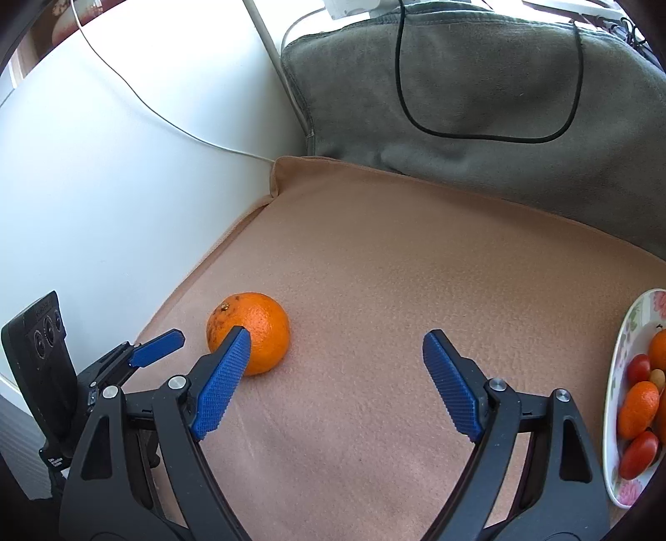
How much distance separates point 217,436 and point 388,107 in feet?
1.17

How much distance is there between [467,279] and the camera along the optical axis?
0.19m

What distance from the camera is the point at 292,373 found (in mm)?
189

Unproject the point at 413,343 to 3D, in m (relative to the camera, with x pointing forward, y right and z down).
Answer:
(0.175, 0.058, 0.059)

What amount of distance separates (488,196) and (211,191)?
0.33 m

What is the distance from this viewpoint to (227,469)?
0.463 ft

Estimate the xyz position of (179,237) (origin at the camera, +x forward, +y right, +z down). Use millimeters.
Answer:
(283, -196, -32)

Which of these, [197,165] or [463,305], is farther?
[197,165]

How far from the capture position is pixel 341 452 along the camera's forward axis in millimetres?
137

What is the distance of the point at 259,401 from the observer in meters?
0.18

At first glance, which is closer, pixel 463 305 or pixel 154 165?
pixel 463 305

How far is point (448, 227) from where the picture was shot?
22.7 centimetres

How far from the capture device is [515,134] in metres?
0.16

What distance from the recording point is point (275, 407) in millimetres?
172

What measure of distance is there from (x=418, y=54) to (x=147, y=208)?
320mm

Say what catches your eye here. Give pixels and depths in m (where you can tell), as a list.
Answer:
- mandarin (257, 328): 0.177 m
- floral plate (624, 333)

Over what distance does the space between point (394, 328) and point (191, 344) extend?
0.21 metres

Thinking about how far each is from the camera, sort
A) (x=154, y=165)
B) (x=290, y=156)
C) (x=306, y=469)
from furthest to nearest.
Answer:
(x=290, y=156), (x=154, y=165), (x=306, y=469)
